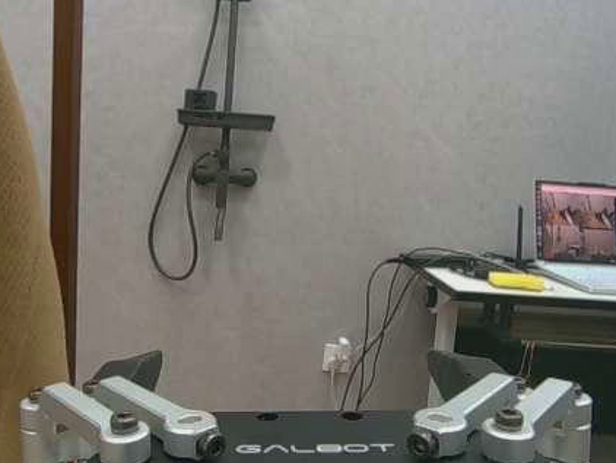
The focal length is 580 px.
**Is the point at x=159, y=135 in excess of 400 cm from the lens?
(A) No
(B) Yes**
(A) No

**Is the point at x=555, y=298 in excess of 58 cm from the lens?
(A) Yes
(B) No**
(A) Yes

**Is the point at x=107, y=63 in excess of 300 cm from the lens?
(A) Yes
(B) No**
(B) No

**Is the point at x=530, y=368 in excess of 99 cm from the lens?
(A) Yes
(B) No**
(A) Yes

